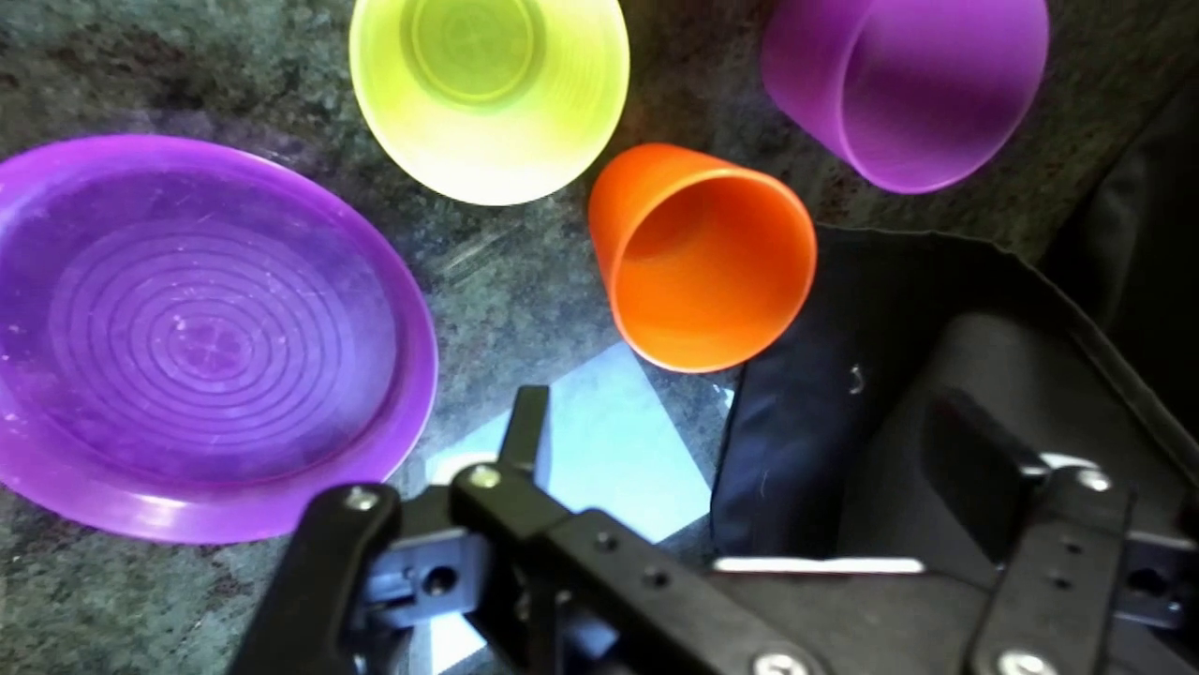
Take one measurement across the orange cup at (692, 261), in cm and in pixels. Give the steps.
Real size ~ 7.7 cm
Edge pixels: (658, 365), (727, 161)
Apparent size = sqrt((727 - 658)**2 + (365 - 161)**2) = 215 px
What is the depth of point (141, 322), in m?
0.279
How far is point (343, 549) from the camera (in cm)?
9.6
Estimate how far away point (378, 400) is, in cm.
32.3
